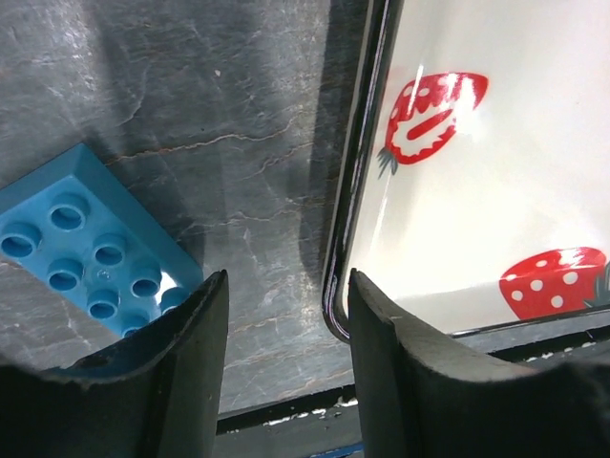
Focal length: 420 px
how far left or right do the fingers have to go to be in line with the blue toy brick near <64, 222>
left 6.0 cm
